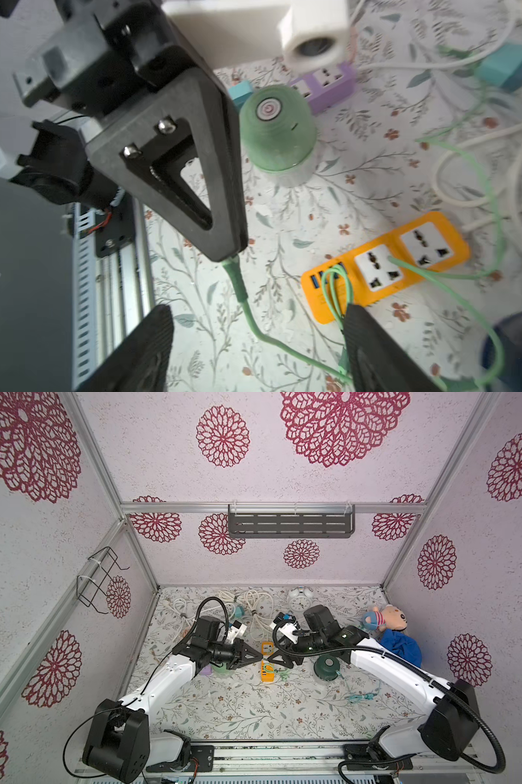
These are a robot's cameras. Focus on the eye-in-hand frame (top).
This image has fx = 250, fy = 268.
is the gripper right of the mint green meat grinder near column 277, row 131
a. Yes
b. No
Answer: b
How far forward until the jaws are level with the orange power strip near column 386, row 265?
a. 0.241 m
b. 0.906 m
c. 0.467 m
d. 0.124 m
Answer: d
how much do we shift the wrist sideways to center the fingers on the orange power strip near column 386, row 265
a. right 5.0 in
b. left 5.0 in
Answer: a
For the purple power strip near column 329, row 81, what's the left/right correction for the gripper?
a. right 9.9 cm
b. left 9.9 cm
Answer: a
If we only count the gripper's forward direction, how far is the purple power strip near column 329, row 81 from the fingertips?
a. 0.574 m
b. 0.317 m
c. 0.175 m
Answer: b
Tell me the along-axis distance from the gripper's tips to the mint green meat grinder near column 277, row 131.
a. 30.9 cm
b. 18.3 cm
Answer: b
